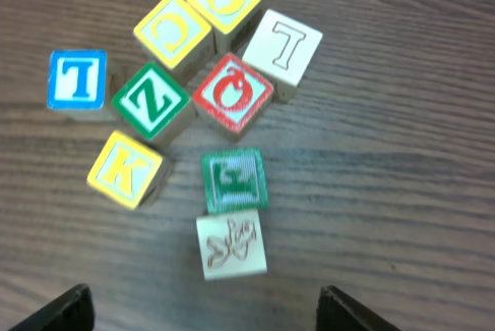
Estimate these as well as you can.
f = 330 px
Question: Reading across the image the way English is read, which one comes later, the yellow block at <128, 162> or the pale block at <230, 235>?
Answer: the pale block

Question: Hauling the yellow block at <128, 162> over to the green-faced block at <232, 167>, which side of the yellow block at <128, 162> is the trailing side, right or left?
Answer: left

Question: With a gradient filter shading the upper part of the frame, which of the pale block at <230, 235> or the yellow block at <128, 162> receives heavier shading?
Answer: the yellow block

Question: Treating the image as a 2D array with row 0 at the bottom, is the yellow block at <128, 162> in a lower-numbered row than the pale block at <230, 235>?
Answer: no

